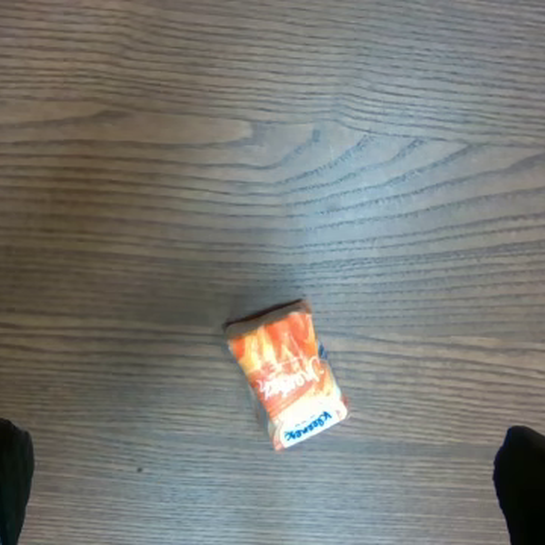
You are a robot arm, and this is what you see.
The span of the small orange packet seen at (273,339) from edge to edge is 44 millimetres.
The length of the small orange packet seen at (273,339) is about 75 millimetres.
The small orange packet seen at (273,339) appears at a camera distance of 275 millimetres.
